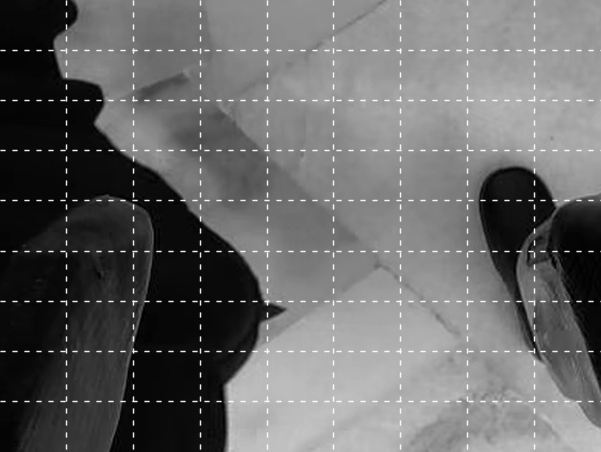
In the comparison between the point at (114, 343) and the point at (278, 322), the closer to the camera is the point at (114, 343).
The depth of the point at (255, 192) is 67 cm.
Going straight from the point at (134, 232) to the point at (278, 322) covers 59 cm.
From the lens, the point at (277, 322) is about 68 cm away.
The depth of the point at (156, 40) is 67 cm.
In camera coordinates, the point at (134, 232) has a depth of 9 cm.
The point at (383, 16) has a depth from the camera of 61 cm.
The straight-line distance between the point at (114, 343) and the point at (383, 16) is 58 cm.
